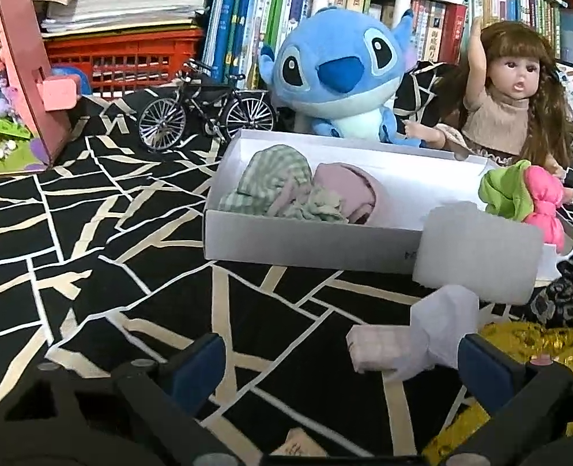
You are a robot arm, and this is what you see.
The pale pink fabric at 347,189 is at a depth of 0.313m.
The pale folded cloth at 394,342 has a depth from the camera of 0.207m.
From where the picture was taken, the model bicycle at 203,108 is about 0.506m away.
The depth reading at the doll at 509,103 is 0.488m.
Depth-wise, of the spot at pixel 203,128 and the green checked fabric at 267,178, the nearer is the green checked fabric at 267,178.
